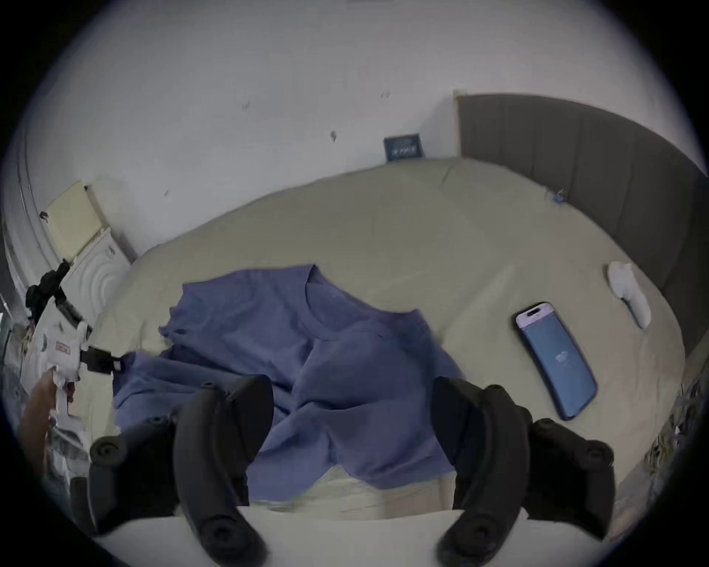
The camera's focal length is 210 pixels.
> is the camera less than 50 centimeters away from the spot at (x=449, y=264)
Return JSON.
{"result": true}
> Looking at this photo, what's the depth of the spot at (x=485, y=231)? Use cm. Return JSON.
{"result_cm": 33.2}
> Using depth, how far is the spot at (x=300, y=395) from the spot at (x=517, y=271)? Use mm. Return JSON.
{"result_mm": 339}
